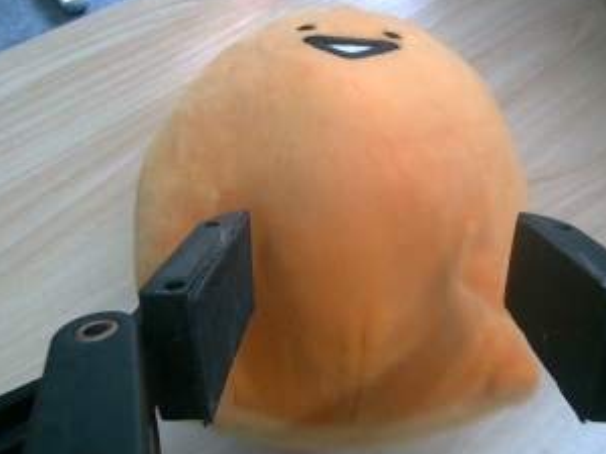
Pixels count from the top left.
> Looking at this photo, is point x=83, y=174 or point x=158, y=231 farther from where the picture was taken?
point x=83, y=174
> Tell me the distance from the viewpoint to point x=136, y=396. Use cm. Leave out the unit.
5.6
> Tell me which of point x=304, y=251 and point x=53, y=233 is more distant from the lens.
point x=53, y=233
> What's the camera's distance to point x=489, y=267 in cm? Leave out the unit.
10.0
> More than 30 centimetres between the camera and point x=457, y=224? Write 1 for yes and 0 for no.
0
